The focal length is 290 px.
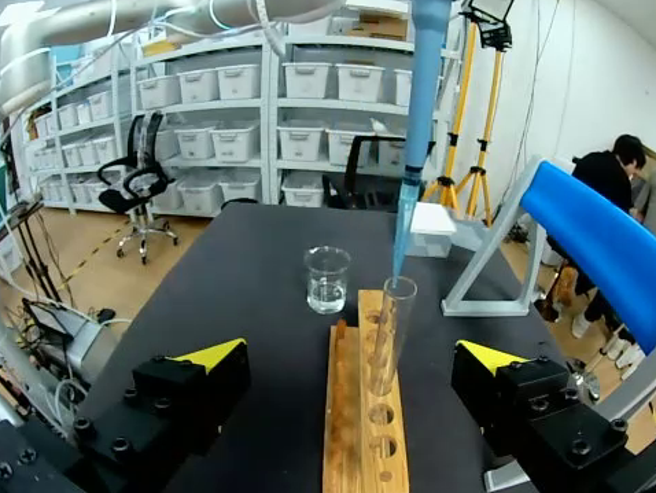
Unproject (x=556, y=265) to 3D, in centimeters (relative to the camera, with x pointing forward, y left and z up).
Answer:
(179.5, -182.4, -16.4)

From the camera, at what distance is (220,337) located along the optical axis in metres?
0.38

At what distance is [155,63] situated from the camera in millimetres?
1850

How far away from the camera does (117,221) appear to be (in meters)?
2.24

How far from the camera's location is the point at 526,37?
1.48 m

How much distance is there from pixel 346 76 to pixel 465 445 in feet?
5.86

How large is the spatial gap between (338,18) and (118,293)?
2.41 m

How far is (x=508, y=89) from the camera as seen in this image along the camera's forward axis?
1.77 meters

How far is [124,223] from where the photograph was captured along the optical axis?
7.276ft

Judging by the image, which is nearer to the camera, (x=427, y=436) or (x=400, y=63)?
(x=427, y=436)

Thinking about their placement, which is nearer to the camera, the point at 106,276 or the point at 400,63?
the point at 106,276

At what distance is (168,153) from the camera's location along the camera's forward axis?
76.00 inches

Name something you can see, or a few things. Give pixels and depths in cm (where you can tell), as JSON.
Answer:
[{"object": "blue-topped pipette stand", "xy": [608, 258]}, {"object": "test tube", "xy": [389, 326], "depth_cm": 17.8}]

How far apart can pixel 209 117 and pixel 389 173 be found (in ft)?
5.30

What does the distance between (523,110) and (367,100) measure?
1.43m

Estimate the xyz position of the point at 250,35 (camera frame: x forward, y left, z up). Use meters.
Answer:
(1.455, 0.533, 1.349)

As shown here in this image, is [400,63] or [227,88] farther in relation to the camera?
[400,63]

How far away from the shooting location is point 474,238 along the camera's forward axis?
0.58m
